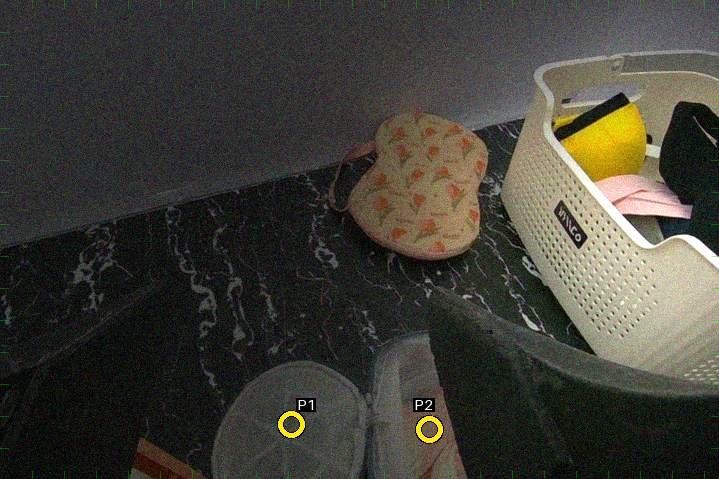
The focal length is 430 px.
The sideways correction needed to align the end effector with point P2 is 124 mm right.
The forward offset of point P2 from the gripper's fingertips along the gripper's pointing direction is 47 mm.
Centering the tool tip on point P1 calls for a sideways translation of 8 mm left.
